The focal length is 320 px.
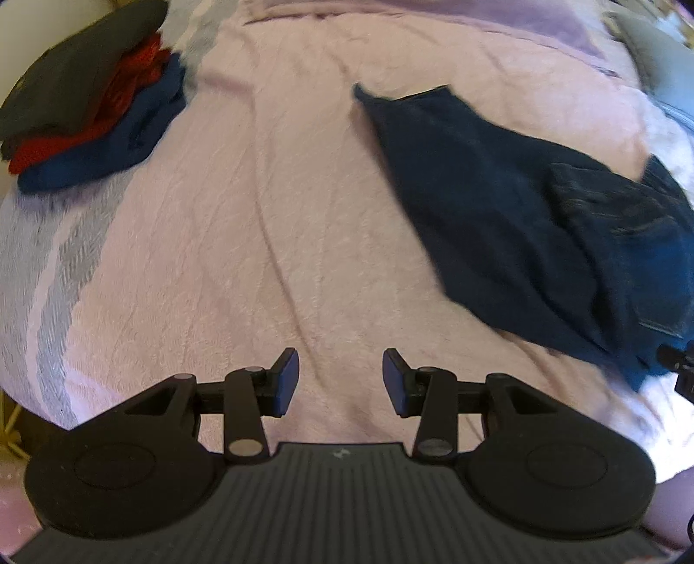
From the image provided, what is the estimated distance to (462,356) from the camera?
0.247 metres

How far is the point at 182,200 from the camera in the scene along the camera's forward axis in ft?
0.951

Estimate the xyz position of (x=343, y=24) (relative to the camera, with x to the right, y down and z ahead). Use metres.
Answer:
(-0.003, -0.412, 0.396)

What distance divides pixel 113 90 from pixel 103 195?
0.411ft

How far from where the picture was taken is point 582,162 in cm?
31.3

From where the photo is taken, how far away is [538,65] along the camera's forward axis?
38.1cm

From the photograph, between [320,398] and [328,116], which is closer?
[320,398]

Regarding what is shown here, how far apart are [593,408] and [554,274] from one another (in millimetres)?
142

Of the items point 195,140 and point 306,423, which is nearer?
point 306,423

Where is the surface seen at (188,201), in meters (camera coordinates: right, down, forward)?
(-0.159, -0.081, 0.290)

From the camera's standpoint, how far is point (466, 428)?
218 millimetres

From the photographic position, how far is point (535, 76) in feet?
1.222

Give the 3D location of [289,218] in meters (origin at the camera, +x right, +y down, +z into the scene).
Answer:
(-0.051, -0.057, 0.287)

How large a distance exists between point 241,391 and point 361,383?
16.5 centimetres

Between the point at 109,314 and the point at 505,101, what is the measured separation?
1.744 ft

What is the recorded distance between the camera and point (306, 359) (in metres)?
0.244

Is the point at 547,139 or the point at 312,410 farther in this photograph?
the point at 547,139

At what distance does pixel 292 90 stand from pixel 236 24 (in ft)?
0.781

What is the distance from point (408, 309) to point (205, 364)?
17.4 centimetres

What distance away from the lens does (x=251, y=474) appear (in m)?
0.052

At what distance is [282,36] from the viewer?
1.265ft
